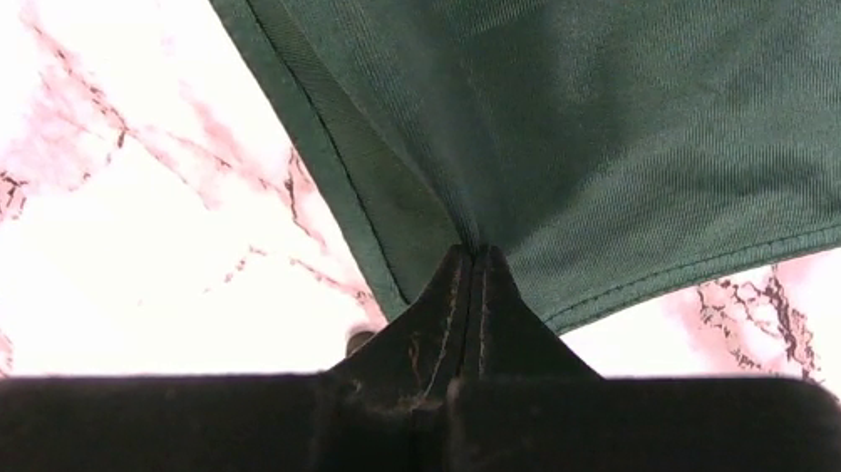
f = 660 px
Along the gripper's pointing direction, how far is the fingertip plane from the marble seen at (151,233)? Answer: 13 millimetres
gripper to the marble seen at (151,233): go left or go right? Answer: left
